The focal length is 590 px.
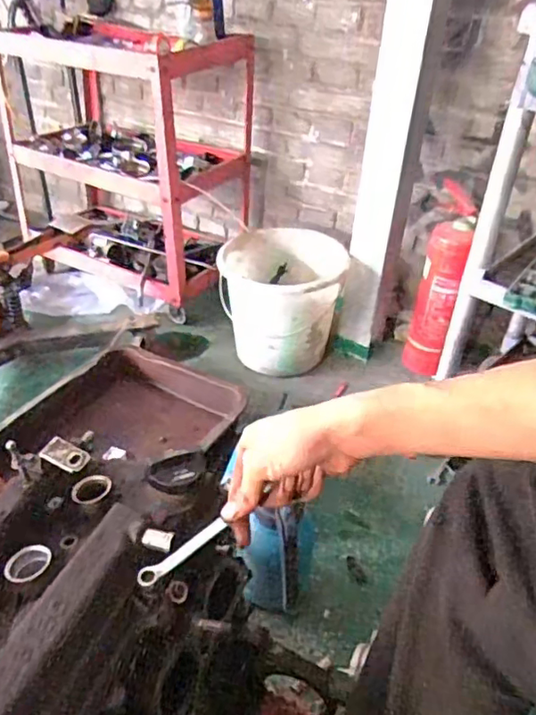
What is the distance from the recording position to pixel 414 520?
4.106 ft

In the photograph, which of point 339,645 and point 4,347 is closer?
point 339,645

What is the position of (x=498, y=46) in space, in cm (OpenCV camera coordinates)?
(56.6, -76.6, 154.5)

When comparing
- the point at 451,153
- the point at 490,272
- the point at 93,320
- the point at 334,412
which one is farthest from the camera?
the point at 93,320

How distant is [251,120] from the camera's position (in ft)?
5.96

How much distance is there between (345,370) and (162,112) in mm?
838

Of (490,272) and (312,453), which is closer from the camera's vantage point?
(312,453)

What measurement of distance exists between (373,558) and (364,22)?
4.454 feet

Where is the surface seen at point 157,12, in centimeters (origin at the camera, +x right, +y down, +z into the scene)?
(-34.0, -104.3, 182.6)

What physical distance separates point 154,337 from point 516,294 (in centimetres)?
102.9

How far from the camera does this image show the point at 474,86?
1.60m

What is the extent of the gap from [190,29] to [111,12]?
0.54 m

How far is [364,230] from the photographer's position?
77.19 inches

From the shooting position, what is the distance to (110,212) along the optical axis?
7.413 ft

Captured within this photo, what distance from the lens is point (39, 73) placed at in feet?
7.04

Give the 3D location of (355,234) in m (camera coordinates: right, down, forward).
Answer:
(0.279, -0.394, 1.948)

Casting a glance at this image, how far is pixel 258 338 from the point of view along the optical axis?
158.2cm

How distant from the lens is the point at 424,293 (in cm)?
170.5

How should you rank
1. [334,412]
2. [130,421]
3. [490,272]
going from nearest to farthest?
[334,412] < [490,272] < [130,421]

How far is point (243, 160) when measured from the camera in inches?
73.30

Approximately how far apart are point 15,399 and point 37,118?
1.28m

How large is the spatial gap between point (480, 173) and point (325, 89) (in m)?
0.50

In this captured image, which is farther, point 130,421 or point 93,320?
point 93,320
